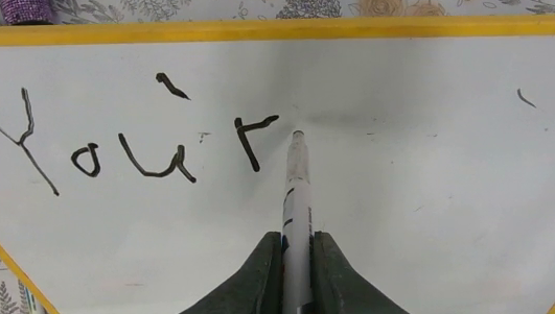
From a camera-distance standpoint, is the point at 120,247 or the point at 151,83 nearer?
the point at 151,83

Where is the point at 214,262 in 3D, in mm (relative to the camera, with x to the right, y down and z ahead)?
(-37, 63, 266)

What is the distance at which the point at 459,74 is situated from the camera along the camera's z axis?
17.0cm

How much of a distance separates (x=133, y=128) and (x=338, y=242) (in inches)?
4.82

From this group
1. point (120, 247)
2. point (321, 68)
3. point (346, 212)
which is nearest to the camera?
point (321, 68)

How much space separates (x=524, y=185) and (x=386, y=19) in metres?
0.11

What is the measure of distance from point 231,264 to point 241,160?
3.41 inches

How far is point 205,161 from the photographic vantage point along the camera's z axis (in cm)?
20.8

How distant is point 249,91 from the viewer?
18.0 cm

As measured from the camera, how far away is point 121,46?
16.9 cm

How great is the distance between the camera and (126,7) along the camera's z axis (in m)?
0.41

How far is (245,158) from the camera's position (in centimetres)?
20.5

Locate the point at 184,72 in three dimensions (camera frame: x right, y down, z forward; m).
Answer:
(-0.035, -0.032, 0.176)

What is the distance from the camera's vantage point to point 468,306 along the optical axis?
11.36 inches

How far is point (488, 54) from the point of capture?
0.537ft

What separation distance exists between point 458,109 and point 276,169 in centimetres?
8.3

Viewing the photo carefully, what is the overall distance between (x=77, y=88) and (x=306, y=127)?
0.09 m

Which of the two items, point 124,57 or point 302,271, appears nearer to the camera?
point 302,271

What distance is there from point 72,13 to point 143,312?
270 millimetres

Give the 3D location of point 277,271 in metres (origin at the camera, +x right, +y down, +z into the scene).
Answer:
(0.000, 0.028, 0.107)

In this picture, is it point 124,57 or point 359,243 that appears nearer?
point 124,57

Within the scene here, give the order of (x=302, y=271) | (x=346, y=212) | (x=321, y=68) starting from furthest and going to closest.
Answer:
(x=346, y=212) > (x=321, y=68) > (x=302, y=271)

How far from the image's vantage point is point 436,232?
236 millimetres
